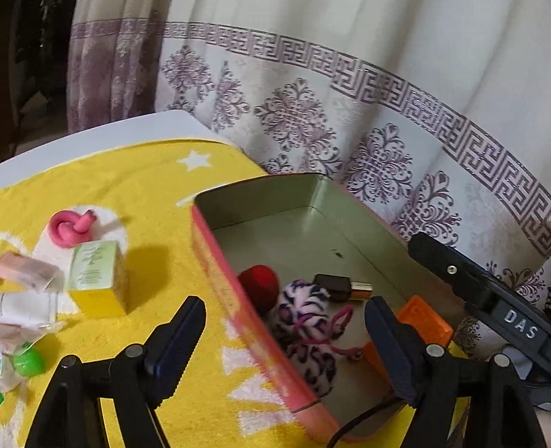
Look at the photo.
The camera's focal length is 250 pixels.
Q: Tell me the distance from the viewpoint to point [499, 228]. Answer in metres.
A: About 0.190 m from the camera.
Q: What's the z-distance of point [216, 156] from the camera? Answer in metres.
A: Roughly 0.405 m.
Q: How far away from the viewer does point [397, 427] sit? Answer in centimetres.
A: Approximately 14.4 cm.
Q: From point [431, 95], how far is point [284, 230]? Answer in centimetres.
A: approx 26.9 cm
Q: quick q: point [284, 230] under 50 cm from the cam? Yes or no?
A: yes
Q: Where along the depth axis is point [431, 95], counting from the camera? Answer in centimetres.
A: About 25.7 cm.
